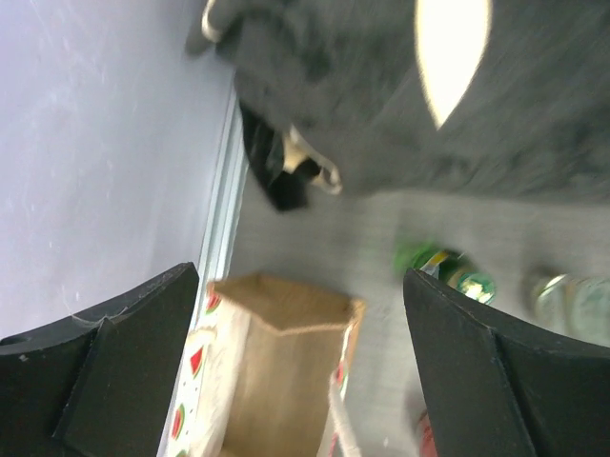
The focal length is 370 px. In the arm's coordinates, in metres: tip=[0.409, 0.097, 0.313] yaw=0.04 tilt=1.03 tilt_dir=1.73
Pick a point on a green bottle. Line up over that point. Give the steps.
Green bottle: pixel (452, 267)
Going straight down, the gripper lands at: (350, 279)
Error right in the picture ≈ 0.086 m
Error up in the picture ≈ 0.008 m
Picture right, in the arm's axes = (cos(yaw), sin(yaw)) = (cos(0.04), sin(0.04)) = (0.999, 0.040)
Picture up, in the arm's axes = (-sin(yaw), cos(yaw)) = (-0.040, 0.999)
Move = error right × picture right + error up × picture up = 0.086 × (0.999, 0.040) + 0.008 × (-0.040, 0.999) = (0.086, 0.011) m
Target = tip + move = (0.409, 0.097) + (0.086, 0.011) = (0.495, 0.108) m
Distance to move = √(0.086² + 0.011²) = 0.087 m
Lined up to begin with (within 0.02 m)? 0.087 ≥ 0.02, so no
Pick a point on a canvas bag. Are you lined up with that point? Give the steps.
Canvas bag: pixel (257, 397)
Going straight down, the gripper lands at: (350, 279)
Error right in the picture ≈ -0.111 m
Error up in the picture ≈ -0.141 m
Picture right, in the arm's axes = (cos(yaw), sin(yaw)) = (cos(0.04), sin(0.04)) = (0.999, 0.040)
Picture up, in the arm's axes = (-sin(yaw), cos(yaw)) = (-0.040, 0.999)
Move = error right × picture right + error up × picture up = -0.111 × (0.999, 0.040) + (-0.141) × (-0.040, 0.999) = (-0.105, -0.145) m
Target = tip + move = (0.409, 0.097) + (-0.105, -0.145) = (0.304, -0.048) m
Distance to move = √((-0.105)² + (-0.145)²) = 0.179 m
Lined up (within 0.02 m)? 0.179 ≥ 0.02, so no
